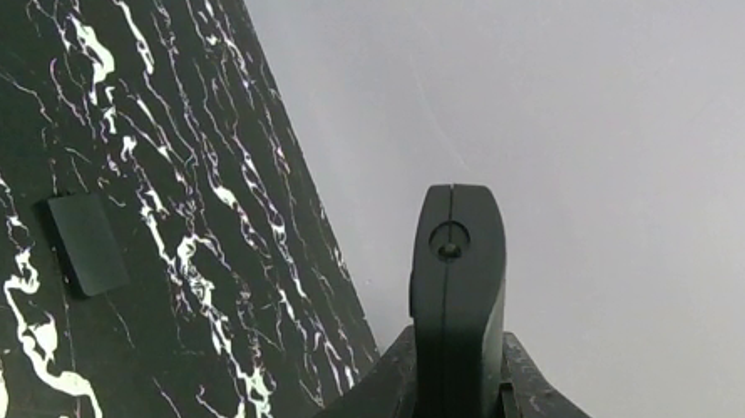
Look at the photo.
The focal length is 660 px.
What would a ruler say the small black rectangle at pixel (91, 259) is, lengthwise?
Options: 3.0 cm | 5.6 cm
5.6 cm

